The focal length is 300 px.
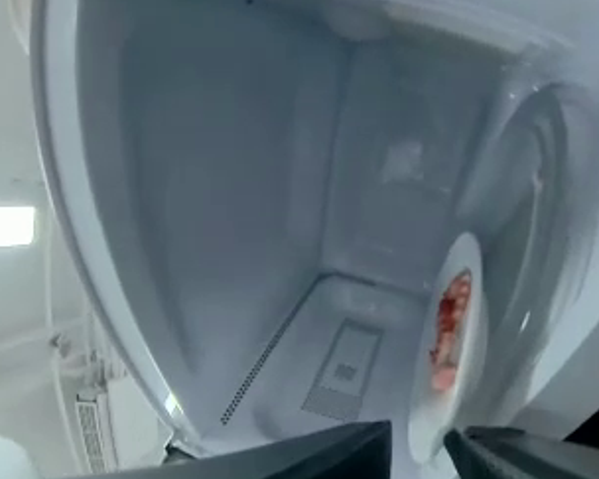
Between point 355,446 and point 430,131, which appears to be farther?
point 430,131

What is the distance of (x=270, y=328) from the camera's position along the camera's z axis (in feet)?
0.932

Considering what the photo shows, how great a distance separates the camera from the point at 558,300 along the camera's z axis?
0.235 ft

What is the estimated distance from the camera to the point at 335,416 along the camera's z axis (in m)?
0.233

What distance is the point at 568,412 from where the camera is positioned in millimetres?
62

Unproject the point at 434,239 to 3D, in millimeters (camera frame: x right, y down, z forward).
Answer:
(151, -2, 316)

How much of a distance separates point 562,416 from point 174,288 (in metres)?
0.187

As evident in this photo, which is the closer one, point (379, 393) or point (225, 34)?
point (225, 34)

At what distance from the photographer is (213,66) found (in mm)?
143

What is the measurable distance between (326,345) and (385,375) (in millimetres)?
70

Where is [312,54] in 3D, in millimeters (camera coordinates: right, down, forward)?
(1, -140, 218)

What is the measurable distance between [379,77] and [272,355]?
278 mm

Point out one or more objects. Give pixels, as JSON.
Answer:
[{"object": "plate", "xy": [450, 332]}]

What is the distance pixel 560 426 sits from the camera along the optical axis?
2.60 inches

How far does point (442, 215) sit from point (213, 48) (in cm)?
26.4

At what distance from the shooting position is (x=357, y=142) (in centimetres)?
30.5

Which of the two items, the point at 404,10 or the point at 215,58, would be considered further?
the point at 215,58

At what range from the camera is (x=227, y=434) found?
0.686 ft
